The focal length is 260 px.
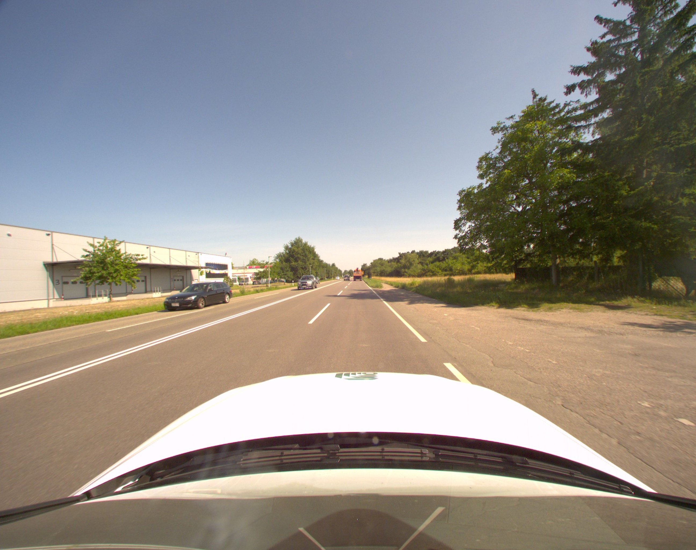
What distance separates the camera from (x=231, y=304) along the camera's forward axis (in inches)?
646

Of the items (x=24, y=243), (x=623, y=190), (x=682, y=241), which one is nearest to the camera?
(x=682, y=241)

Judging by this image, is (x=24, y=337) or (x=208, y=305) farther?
(x=208, y=305)

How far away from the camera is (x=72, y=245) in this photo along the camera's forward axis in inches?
1368

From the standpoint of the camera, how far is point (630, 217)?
12.1 metres

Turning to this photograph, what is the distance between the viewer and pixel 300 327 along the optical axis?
7.74 metres

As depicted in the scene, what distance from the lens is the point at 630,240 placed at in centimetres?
1168

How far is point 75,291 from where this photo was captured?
35063 millimetres

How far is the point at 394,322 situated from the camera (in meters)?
8.30

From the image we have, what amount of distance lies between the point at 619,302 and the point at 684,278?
3.04 metres

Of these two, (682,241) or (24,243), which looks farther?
(24,243)

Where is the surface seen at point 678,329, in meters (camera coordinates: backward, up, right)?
(-6.88, -1.46, 8.59)

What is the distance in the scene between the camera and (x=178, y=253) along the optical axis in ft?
182

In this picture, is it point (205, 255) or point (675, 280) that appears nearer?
point (675, 280)

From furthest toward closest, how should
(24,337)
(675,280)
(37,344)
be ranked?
(675,280), (24,337), (37,344)

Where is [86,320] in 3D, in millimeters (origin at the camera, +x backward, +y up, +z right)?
(-10921, -1948, -11172)

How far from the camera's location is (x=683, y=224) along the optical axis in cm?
1001

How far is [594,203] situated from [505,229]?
3.70m

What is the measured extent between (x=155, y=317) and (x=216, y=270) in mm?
64597

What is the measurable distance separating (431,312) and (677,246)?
33.4 ft

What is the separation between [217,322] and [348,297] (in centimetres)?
1061

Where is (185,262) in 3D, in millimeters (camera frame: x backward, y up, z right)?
(-57389, 2427, -36979)

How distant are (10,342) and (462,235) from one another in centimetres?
2340
